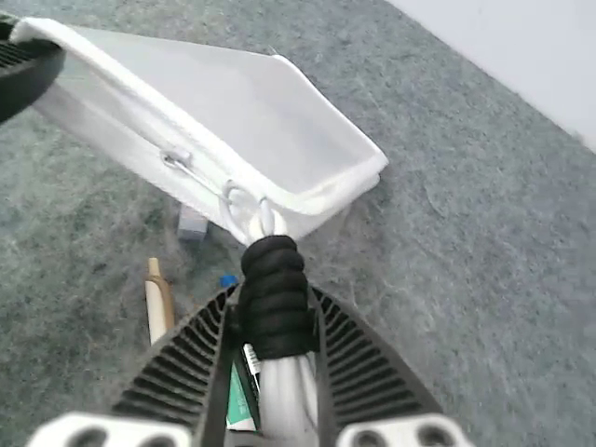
(1) Which has the larger distance to the camera, the spot at column 355, row 83 or the small grey eraser at column 192, row 223? Return JSON.
Solution: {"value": "spot at column 355, row 83"}
(2) I need to know which of the spot at column 28, row 298 and the spot at column 426, row 49 is farther from the camera. Return JSON.
Solution: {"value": "spot at column 426, row 49"}
(3) Of the spot at column 344, row 252 and the spot at column 21, row 320, which one is farther from the camera? Return JSON.
Solution: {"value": "spot at column 344, row 252"}
(4) What's the spatial distance between the small grey eraser at column 192, row 223 and the spot at column 344, row 252, in cm? Round it. Return JSON.
Solution: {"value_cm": 10}
(5) More than 10 centimeters between the camera and the spot at column 578, row 427? Return JSON.
Solution: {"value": true}
(6) I want to know how far the spot at column 23, row 311 is from the camera. In cm, please. Round it. Return JSON.
Solution: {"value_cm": 23}
